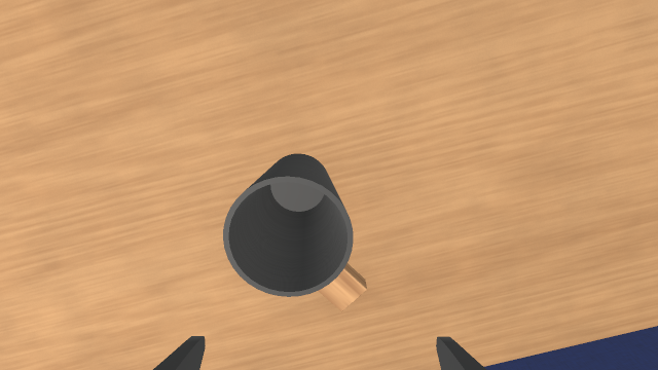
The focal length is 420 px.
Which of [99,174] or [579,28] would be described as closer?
[579,28]

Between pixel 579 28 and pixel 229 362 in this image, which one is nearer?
pixel 579 28

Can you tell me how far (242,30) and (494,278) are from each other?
276mm

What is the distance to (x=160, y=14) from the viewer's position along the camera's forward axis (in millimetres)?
287

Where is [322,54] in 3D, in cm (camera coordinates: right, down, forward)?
(-0.5, -9.2, 29.6)

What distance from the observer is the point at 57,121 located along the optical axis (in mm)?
305

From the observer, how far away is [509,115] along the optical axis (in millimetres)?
310

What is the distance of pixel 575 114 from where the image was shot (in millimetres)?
311

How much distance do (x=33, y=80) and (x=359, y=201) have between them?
0.823 feet

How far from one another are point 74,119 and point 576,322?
1.426 ft

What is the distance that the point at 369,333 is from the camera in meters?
0.360

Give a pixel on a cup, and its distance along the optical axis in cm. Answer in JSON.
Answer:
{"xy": [289, 229], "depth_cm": 29.5}

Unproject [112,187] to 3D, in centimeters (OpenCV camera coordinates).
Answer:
(-16.5, 0.2, 32.0)

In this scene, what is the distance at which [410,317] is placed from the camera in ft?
1.169

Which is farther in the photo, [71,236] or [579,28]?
[71,236]

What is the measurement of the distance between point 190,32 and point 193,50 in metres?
0.012

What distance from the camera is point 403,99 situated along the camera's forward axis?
30.6 cm

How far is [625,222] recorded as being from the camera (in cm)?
33.6

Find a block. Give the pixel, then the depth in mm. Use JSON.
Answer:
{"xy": [344, 288], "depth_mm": 328}
